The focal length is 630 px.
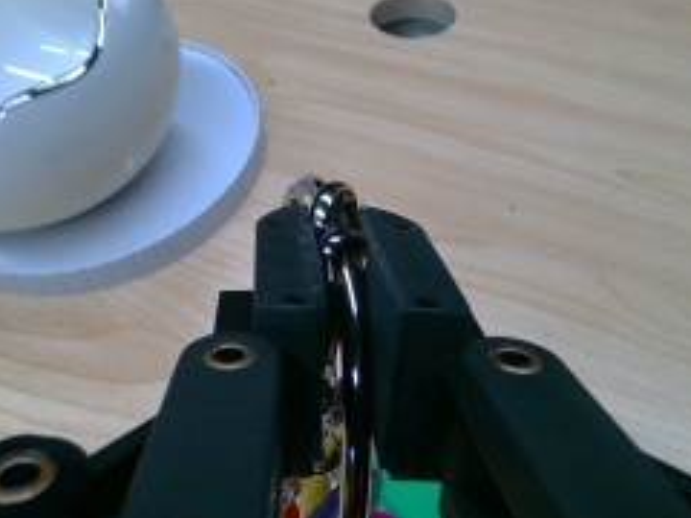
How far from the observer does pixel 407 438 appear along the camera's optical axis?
0.275 feet

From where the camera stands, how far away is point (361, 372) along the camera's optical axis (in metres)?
0.090

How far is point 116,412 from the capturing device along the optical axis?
0.216 meters

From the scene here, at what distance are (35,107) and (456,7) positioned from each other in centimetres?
26.6

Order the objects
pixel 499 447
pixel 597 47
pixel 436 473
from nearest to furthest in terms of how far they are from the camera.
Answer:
pixel 499 447, pixel 436 473, pixel 597 47

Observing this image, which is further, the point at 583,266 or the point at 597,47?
the point at 597,47

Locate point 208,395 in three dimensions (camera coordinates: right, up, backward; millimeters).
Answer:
(-14, -14, -64)

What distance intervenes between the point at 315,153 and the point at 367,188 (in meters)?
0.034

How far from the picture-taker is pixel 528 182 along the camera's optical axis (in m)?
0.282

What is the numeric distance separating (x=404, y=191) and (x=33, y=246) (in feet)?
0.523

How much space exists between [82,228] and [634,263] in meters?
0.221

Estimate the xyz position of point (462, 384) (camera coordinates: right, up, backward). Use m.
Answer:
(0.013, -0.014, -0.075)

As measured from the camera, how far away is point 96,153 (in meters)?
0.209

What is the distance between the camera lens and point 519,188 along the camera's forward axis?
0.917 ft

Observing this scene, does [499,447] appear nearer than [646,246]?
Yes

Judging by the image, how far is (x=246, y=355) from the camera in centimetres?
7.2

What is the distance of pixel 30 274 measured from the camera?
237mm

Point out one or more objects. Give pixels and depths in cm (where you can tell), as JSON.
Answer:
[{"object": "counter", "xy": [680, 165], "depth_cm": 28.7}, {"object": "polished metal key ring", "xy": [344, 326]}, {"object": "matt white plastic stand", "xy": [177, 188], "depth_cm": 26.3}]
